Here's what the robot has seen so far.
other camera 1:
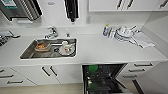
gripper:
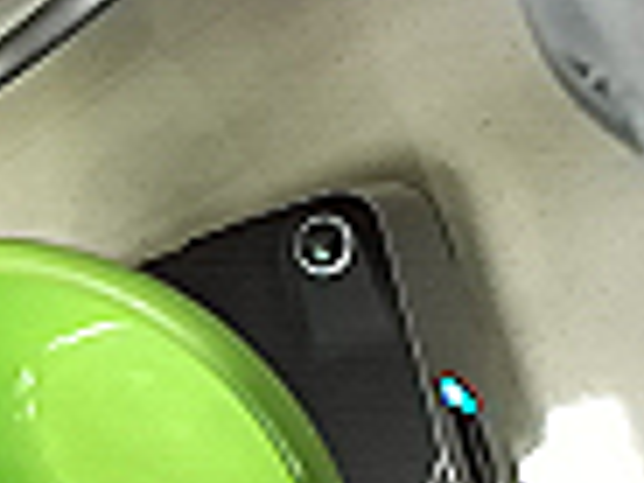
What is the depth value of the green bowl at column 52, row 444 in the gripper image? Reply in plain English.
Maybe 17.5 cm.
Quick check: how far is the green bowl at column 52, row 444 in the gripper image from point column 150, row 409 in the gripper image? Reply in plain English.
roughly 3.4 cm
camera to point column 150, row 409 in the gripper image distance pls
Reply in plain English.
Looks like 17.2 cm.
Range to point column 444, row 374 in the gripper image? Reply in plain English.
Estimated at 56.9 cm.
